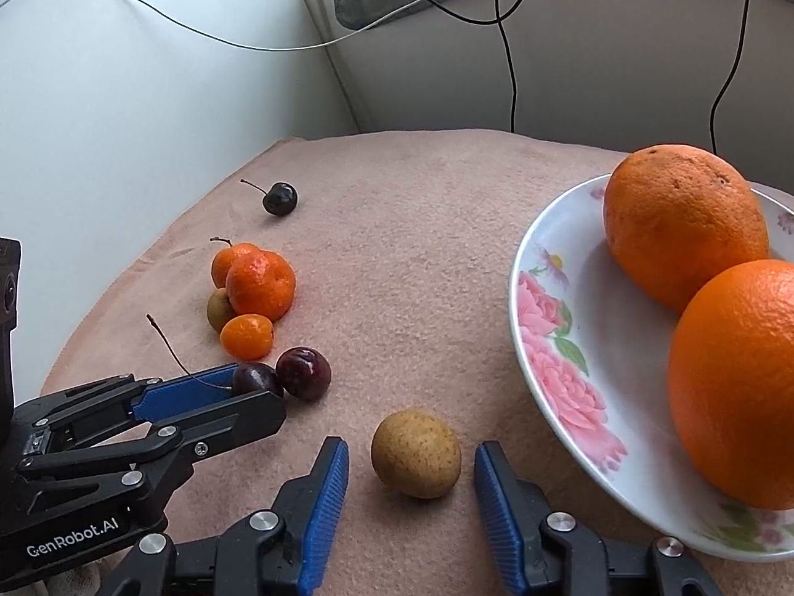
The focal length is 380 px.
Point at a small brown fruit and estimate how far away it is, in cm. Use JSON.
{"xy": [417, 462], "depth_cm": 10.8}
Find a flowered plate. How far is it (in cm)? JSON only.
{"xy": [552, 347], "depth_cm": 11.6}
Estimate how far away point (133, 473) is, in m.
0.084
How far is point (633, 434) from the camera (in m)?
0.097
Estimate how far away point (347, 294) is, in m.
0.199
